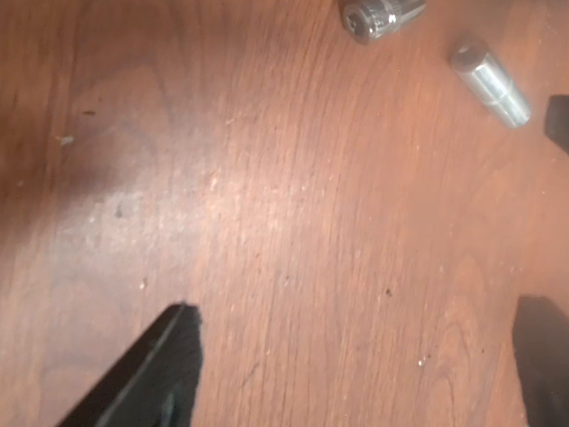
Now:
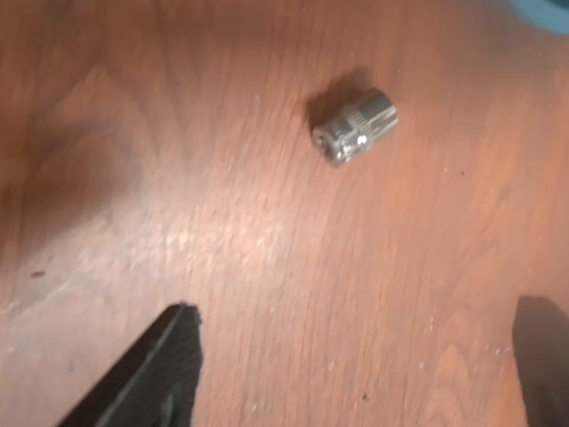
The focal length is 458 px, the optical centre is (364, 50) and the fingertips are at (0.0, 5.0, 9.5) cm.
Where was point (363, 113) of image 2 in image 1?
out of view
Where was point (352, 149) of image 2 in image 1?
[383, 28]
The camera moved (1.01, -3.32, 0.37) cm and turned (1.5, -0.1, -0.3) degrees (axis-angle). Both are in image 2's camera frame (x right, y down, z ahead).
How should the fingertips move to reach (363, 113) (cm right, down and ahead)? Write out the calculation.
Same point in image 1: out of view, so can't triangulate
Depth by eye ≈ 14.7 cm
Right of the camera = (x - centre x) × depth / focal length = (363 - 364) × 14.7 / 458 = 0.0 cm
Down from the camera = (y - centre y) × depth / focal length = (113 - 50) × 14.7 / 458 = 2.0 cm
Offset = (right, down, depth) - fingertips = (0.0, 2.0, 14.7) - (0.0, 5.0, 9.5) = (0.0, -3.0, 5.2) cm
Between the fingers? no
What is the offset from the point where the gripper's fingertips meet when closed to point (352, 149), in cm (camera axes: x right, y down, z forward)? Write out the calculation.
Same point in image 1: (383, 28)
Lens distortion: small
Corrected for the turn = (383, 28) rotated by (-1.5, 0.1, 0.3) degrees = (384, 40)
Parallax in y = 40 - 149 = -109 px
Pixels from centre = 40 - 50 = -10 px
Depth = (focal length × move down - pixels from centre × move ahead) / parallax = (458 × (-3.32) - (-10) × 0.37) / (-109) = (-1520.56 - (-3.7)) / (-109) = -1516.86 / (-109) = 13.9 cm
Right of the camera ≈ -0.4 cm
Down from the camera ≈ 2.8 cm
Offset = (right, down, depth) - fingertips = (-0.4, 2.8, 13.9) - (0.0, 5.0, 9.5) = (-0.4, -2.2, 4.4) cm
Between the fingers? no
